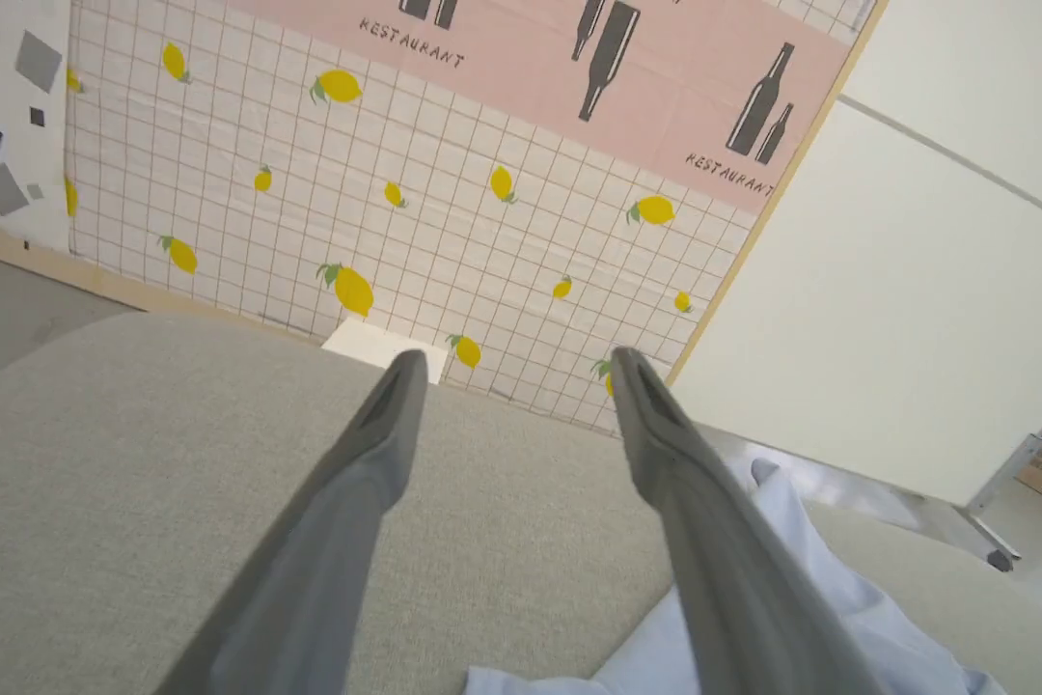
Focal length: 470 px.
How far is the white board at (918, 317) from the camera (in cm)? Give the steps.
Real span ≈ 77.2 cm
Endpoints: (836, 465), (993, 185)
Apparent span = sqrt((993 - 836)^2 + (465 - 185)^2) = 321 px
Distance = focal length * real span / apparent span = 470 * 77.2 / 321 = 113.0 cm
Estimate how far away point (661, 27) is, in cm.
75.0
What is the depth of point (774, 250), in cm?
104.6
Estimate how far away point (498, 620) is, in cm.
26.1
